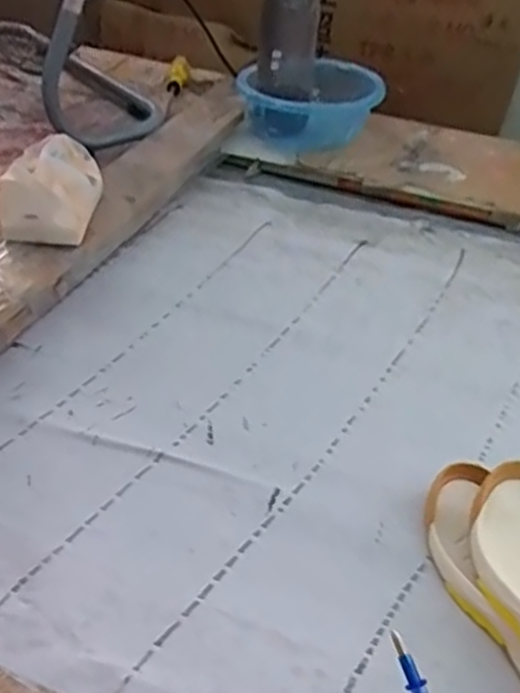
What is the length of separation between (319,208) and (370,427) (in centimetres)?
46.6

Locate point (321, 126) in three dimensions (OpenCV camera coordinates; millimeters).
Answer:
(90, -326, 1197)

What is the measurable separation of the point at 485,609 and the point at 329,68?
93.6 centimetres

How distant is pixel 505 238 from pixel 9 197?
2.170 feet

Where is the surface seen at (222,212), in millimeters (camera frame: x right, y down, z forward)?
(-56, -181, 1076)

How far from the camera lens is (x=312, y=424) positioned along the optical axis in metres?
0.714

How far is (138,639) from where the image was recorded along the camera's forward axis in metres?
0.502

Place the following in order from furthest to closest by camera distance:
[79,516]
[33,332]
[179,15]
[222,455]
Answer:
[179,15], [33,332], [222,455], [79,516]

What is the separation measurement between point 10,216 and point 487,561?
0.616 metres

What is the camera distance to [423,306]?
0.901 metres

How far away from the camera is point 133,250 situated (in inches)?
38.09

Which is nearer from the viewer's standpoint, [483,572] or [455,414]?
[483,572]

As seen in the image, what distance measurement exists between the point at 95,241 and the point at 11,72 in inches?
23.82

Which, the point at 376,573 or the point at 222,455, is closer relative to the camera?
the point at 376,573

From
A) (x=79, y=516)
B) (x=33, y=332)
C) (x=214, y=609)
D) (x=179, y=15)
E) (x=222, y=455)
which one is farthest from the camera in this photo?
(x=179, y=15)

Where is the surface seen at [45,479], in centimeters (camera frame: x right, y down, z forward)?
(-19.3, 12.1, 63.3)

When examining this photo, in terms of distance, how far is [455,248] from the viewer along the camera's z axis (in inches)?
40.36

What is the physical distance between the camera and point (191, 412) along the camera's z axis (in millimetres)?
720

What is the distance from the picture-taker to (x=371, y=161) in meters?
1.161

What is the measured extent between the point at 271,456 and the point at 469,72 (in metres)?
1.819

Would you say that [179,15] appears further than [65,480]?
Yes

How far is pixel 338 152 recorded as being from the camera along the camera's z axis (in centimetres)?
118.4

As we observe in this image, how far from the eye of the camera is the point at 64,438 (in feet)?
2.226
